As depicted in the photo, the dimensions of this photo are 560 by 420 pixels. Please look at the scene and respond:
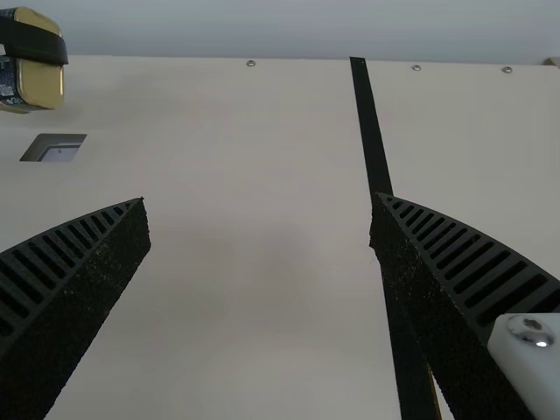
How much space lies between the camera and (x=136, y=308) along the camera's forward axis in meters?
0.292

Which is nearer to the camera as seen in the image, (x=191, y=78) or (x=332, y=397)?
(x=332, y=397)

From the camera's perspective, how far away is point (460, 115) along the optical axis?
1.521 feet

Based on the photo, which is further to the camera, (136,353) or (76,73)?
(76,73)

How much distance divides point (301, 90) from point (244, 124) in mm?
108

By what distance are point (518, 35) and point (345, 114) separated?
353mm

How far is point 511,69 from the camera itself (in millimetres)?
533

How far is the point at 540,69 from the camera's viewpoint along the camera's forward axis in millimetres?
535

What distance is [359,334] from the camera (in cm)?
28.0

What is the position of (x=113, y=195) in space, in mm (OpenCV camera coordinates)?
(-180, -15, 369)

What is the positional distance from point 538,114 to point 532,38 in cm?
18.2

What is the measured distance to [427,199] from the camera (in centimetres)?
37.3

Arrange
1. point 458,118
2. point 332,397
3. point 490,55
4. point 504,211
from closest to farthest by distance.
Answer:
point 332,397 → point 504,211 → point 458,118 → point 490,55

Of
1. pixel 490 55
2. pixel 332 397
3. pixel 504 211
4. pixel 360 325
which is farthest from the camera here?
pixel 490 55

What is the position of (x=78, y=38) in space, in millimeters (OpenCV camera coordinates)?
(-345, -291, 580)

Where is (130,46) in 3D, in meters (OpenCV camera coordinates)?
(-0.259, -0.281, 0.587)

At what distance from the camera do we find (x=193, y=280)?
0.309m

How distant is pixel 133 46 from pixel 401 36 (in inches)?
17.85

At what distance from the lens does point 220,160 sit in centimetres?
40.4

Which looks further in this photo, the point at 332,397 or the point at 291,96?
the point at 291,96

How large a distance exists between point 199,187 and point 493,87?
451 mm

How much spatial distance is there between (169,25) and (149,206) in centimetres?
36.3

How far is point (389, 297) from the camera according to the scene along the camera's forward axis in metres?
0.300
